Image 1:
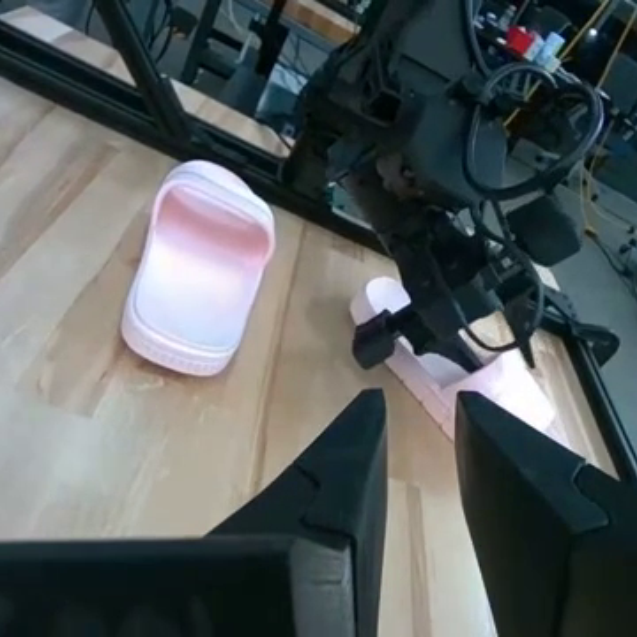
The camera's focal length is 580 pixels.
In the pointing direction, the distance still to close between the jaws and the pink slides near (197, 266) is 323 mm.
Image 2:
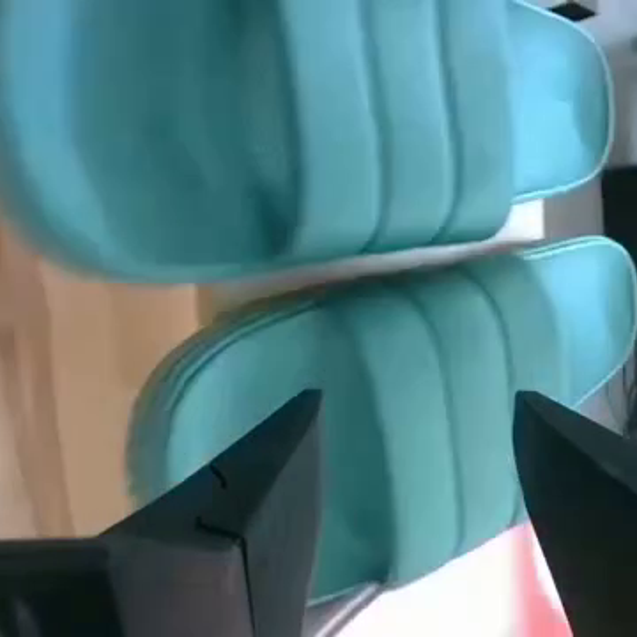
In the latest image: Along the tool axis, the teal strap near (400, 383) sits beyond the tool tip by 50 mm.
